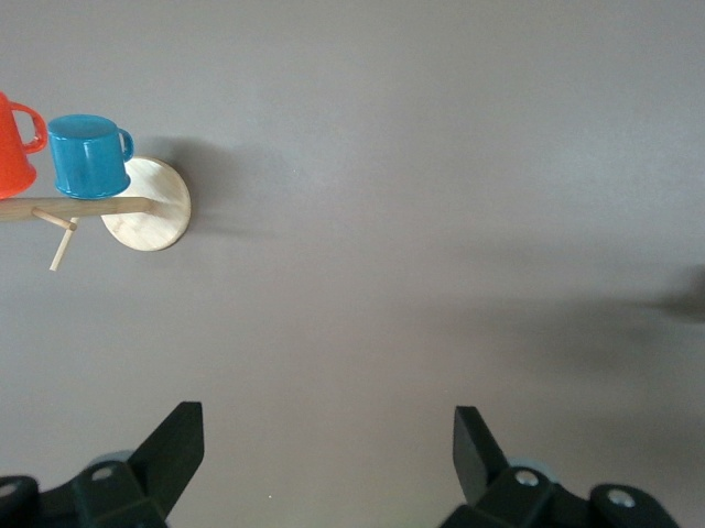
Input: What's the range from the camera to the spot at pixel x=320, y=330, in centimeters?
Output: I'd estimate 61.2cm.
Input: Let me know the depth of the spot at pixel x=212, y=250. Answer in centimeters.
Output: Close to 60.4cm.
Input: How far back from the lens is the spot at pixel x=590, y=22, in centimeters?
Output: Somewhere near 51.8cm.
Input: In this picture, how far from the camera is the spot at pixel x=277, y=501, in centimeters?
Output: Approximately 66.5cm.
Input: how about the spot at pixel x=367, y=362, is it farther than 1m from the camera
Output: No.
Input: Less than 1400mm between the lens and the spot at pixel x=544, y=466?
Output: Yes.
